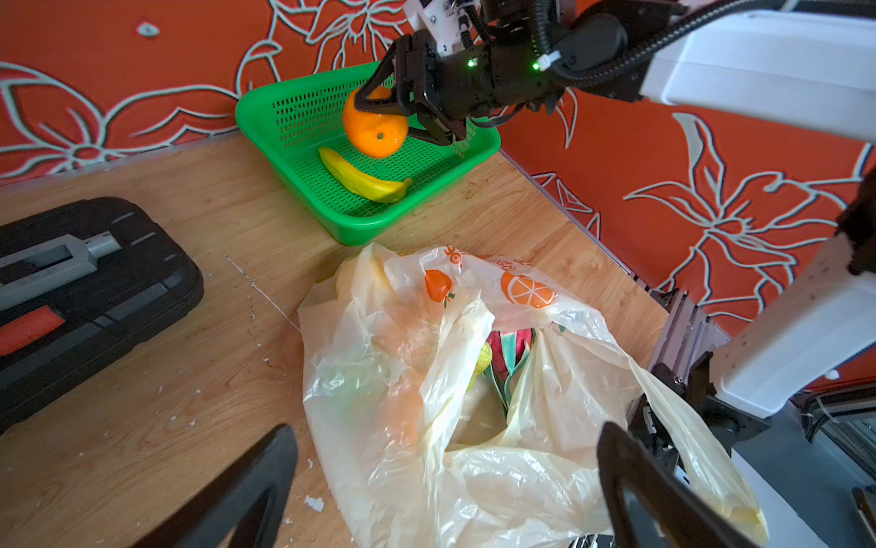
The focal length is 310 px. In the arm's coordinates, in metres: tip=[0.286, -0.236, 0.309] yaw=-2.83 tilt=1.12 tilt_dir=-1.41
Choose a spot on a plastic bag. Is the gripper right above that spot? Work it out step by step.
Plastic bag: pixel (388, 412)
Where the gripper would land: (371, 480)
Offset right in the image ~ 0.009 m
Offset up in the image ~ 0.048 m
Image right, in the arm's axes = (cos(yaw), sin(yaw)) = (cos(-2.83), sin(-2.83)) = (-0.952, -0.307)
Image up, in the arm's axes = (-sin(yaw), cos(yaw)) = (0.307, -0.952)
Move = offset right * image right + offset up * image up = 0.009 * (-0.952, -0.307) + 0.048 * (0.307, -0.952) = (0.006, -0.048) m
New position = tip + move = (0.286, -0.236) + (0.006, -0.048) = (0.292, -0.284) m
Length of the move = sqrt(0.006**2 + (-0.048)**2) = 0.048 m
Lined up (within 0.02 m)? 0.048 >= 0.02, so no
